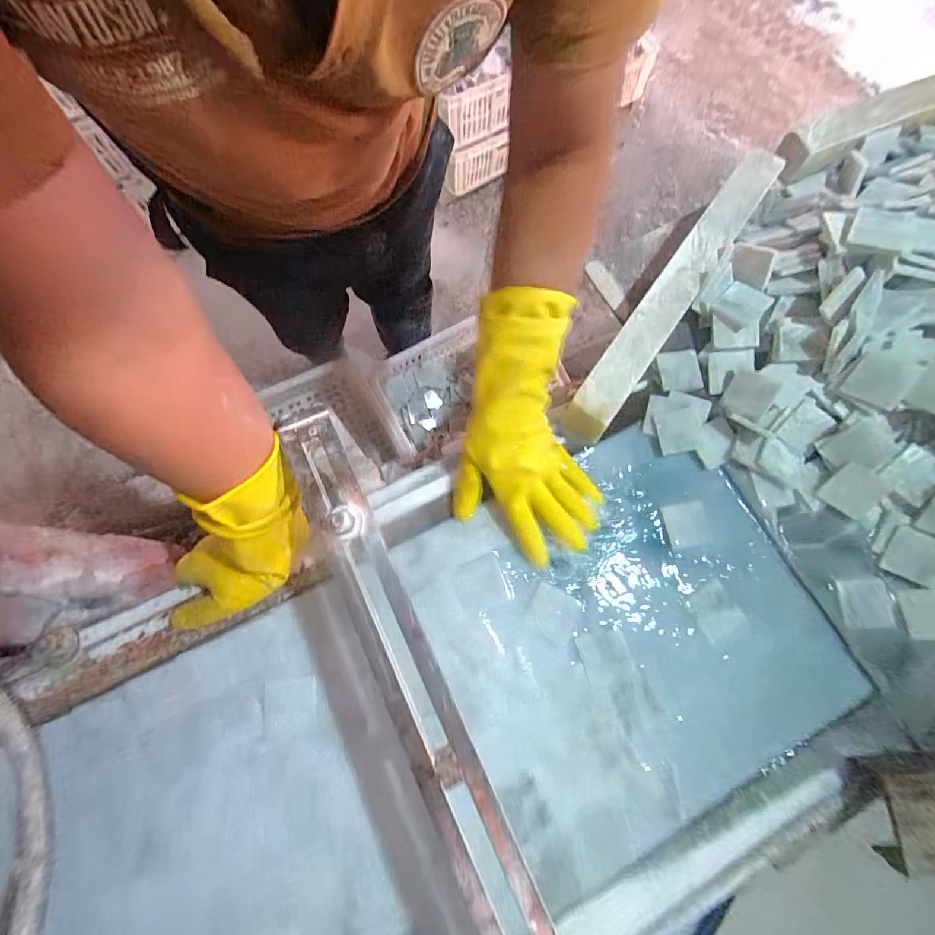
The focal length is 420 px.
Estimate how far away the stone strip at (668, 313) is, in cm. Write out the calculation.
Opposite edges: (765, 152), (572, 440)
True size ≈ 42.0 cm
Size in the image = √((765 - 572)² + (440 - 152)²) = 347 px
Distance = focal length · true size / size in the image = 420 · 42.0 / 347 = 50.8 cm
